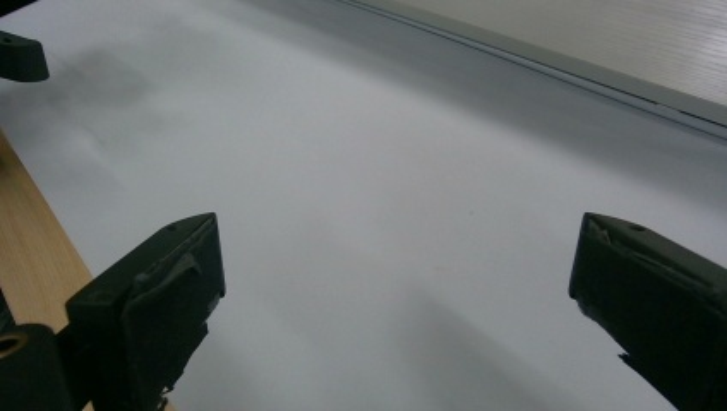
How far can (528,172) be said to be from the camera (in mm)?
182

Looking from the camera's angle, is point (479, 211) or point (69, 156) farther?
point (69, 156)

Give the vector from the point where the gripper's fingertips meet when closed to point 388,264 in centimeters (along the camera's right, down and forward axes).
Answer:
(0.2, 2.0, 5.3)

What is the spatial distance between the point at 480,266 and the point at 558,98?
0.115 metres

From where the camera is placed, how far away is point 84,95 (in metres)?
0.274

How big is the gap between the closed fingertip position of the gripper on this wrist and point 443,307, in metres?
0.058

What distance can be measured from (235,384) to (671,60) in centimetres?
25.8

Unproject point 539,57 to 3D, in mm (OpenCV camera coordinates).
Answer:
(101, -85, 212)

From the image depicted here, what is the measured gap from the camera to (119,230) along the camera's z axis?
0.648 feet

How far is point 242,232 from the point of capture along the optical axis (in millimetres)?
186

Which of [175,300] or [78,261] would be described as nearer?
[175,300]

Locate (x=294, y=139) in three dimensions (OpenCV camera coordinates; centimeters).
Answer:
(-4.0, -3.8, 21.8)

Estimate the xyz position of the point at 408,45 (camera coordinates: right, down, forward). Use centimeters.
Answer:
(3.1, -10.9, 25.4)

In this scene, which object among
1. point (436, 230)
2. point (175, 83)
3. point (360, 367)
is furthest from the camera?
point (175, 83)

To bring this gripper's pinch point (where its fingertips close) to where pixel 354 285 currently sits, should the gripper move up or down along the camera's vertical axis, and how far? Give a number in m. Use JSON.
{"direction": "down", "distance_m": 0.028}

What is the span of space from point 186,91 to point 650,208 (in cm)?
28.0

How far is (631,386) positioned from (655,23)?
19.8 cm

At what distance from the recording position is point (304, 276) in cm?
16.8

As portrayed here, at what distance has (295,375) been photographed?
0.145 m

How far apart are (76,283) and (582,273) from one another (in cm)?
22.1

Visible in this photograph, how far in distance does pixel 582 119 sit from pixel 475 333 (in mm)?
130

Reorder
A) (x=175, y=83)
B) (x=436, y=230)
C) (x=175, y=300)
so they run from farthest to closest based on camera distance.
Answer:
(x=175, y=83), (x=436, y=230), (x=175, y=300)

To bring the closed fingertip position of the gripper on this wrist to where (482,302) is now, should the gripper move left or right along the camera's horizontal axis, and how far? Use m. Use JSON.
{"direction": "right", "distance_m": 0.040}

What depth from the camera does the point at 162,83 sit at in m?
0.270

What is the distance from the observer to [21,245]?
0.715 ft

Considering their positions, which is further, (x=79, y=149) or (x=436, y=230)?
(x=79, y=149)

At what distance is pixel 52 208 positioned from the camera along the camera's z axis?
0.213 metres
